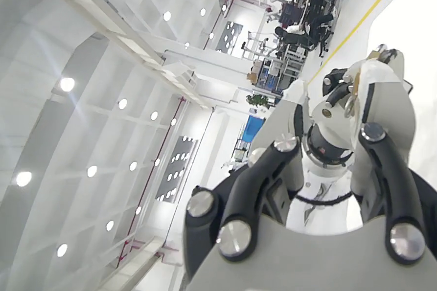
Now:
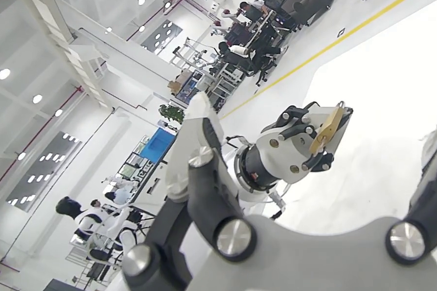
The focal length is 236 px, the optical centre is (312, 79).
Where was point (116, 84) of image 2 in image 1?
[208, 87]
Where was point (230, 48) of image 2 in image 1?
[286, 30]
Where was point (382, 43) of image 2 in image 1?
out of view
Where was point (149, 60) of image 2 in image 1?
[226, 60]
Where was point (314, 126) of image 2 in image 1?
moved
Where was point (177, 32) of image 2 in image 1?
[240, 29]
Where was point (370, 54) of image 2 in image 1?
out of view
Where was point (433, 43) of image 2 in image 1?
out of view
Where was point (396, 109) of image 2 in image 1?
out of view
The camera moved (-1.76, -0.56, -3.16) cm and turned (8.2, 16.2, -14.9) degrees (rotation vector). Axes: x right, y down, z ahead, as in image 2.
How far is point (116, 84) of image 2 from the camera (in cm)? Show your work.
In image 1: (208, 87)
Lens distortion: too large to triangulate
Depth by eye: about 504.0 cm
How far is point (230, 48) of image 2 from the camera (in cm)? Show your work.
In image 1: (286, 30)
Lens distortion: small
With the camera's turn undone = (286, 30) rotated by (-8.2, -16.2, 14.9) degrees = (227, 48)
Disparity in x = 227 - 230 = -3 px, too small to triangulate
Depth by eye: about 434.3 cm
